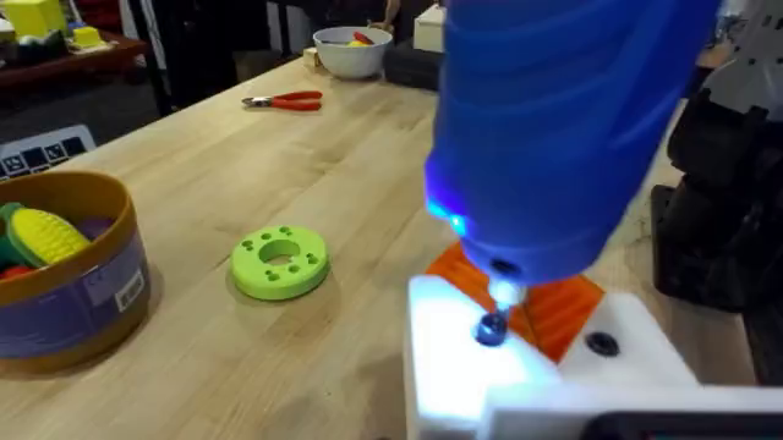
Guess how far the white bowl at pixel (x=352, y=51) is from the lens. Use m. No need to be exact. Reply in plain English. The depth of the white bowl at pixel (x=352, y=51) is 0.81m.
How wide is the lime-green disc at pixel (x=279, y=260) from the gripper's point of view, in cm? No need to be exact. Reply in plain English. The real-world width of the lime-green disc at pixel (x=279, y=260) is close to 9cm.
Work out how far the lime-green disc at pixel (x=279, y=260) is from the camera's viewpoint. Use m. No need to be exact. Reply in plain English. The range from the camera to the lime-green disc at pixel (x=279, y=260) is 0.43m.
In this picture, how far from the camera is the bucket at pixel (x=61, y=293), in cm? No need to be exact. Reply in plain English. Along the camera's viewing axis, the bucket at pixel (x=61, y=293) is 29cm out.
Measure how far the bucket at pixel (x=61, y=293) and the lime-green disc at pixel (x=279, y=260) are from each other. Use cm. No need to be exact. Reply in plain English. A string stretched from the bucket at pixel (x=61, y=293) to the lime-green disc at pixel (x=279, y=260) would measure 18cm.
